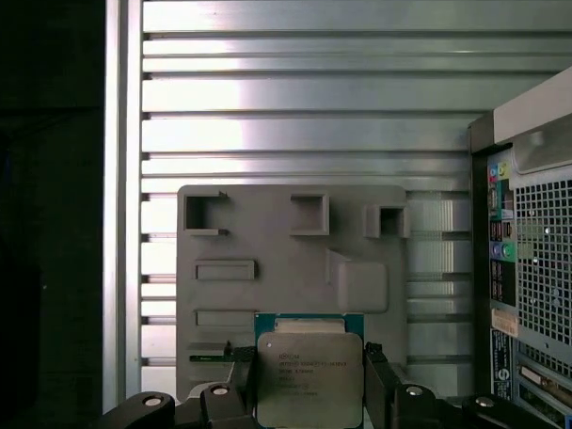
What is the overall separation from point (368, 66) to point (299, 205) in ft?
0.50

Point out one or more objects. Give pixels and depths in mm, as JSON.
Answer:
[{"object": "table", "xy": [317, 90], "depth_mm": 365}, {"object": "grey fixture", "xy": [269, 259], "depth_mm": 353}, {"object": "computer case", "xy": [543, 267], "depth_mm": 271}, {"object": "cpu", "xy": [309, 386], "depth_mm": 148}]

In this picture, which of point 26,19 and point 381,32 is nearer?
point 381,32

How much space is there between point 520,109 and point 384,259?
0.542 feet

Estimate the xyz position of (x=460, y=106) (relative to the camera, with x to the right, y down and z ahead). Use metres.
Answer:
(0.171, -0.105, 0.363)

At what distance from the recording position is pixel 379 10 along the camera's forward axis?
367mm

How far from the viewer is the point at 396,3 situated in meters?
0.37

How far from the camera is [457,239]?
0.36 m

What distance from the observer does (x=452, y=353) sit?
0.36 meters

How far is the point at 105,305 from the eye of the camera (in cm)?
35.9

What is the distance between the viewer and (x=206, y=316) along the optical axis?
343mm

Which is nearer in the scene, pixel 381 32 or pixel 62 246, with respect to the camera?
pixel 381 32

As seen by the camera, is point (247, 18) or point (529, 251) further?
point (247, 18)

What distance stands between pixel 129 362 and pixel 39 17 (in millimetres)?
1320

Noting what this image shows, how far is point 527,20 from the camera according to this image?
0.37 m

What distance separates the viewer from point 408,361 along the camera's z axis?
35.6 cm

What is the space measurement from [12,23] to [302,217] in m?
1.39

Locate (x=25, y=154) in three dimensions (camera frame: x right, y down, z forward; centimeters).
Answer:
(-84.4, -19.4, 119.9)
